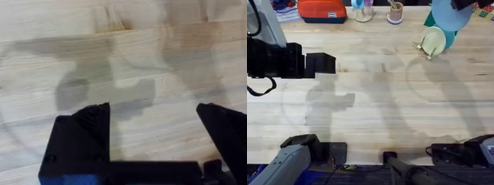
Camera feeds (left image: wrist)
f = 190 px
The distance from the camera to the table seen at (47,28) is 12.9 inches.
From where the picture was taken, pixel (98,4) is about 13.6 inches away.
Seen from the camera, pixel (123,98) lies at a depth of 15.3 inches.
